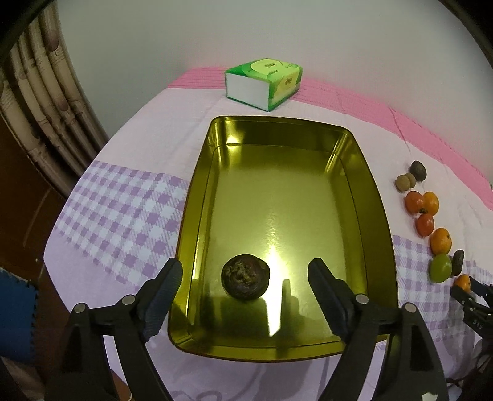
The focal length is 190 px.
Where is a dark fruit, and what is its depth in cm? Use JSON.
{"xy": [245, 274], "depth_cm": 13.9}
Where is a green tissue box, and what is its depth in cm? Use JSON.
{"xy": [262, 84], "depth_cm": 25.5}
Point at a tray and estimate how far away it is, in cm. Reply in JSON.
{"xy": [286, 192], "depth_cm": 20.8}
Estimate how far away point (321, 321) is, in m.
0.14
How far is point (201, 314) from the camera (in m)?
0.15
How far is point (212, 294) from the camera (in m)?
0.16
